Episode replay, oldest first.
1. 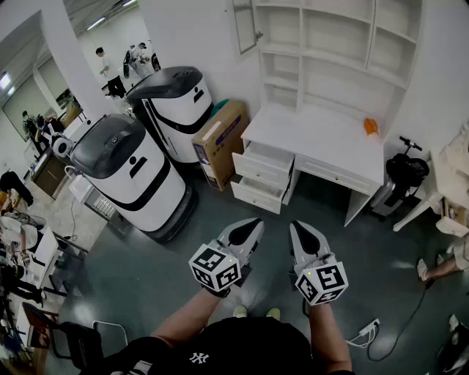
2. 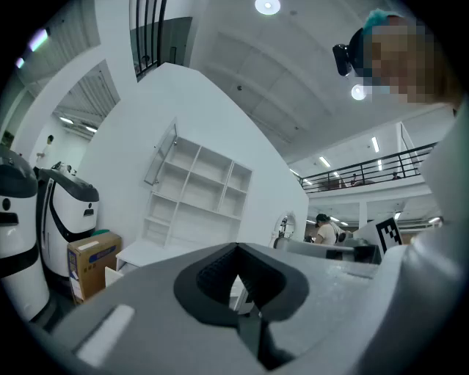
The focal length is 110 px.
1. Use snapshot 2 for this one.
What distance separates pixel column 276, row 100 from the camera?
361 cm.
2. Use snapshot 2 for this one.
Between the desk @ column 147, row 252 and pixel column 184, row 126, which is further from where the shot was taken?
Pixel column 184, row 126.
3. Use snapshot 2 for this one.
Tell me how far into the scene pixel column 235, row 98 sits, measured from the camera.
384 cm.
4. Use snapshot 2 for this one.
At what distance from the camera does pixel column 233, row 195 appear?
144 cm.
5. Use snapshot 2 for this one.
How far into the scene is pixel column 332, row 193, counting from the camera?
309 cm.
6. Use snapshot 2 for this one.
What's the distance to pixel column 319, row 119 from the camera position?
374 cm.
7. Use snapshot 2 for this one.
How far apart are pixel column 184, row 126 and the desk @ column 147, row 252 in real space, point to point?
148 cm.
